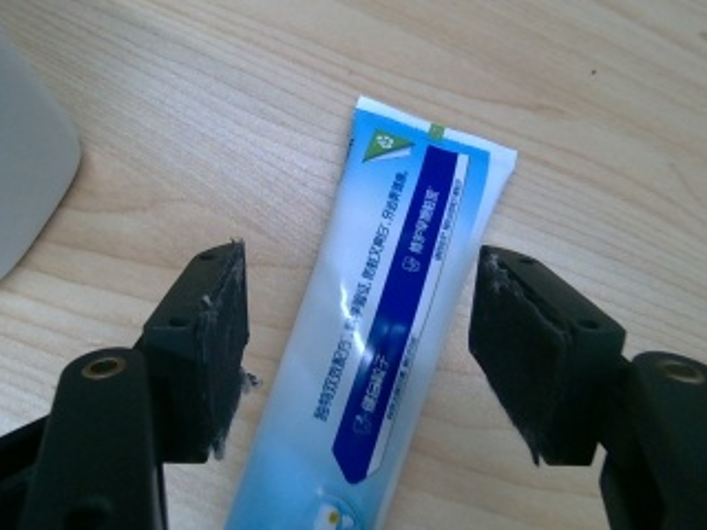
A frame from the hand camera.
Input: camera to the spot at (370,467) distance pls
Measure in inches.
Output: 5 inches.
Input: Which of the two, the spot at (531,281) or the spot at (429,420), is further from the camera?
A. the spot at (531,281)
B. the spot at (429,420)
Output: B
Input: Taking 2 inches as the threshold, is the spot at (484,316) beyond it from the camera?
A. Yes
B. No
Output: A
Input: Which is further off, the spot at (500,338) or the spot at (378,321)?
A. the spot at (378,321)
B. the spot at (500,338)
Output: A
Input: So how far away from us is the spot at (359,312) in this picture?
A. 5 inches
B. 3 inches
C. 1 inch
Output: A
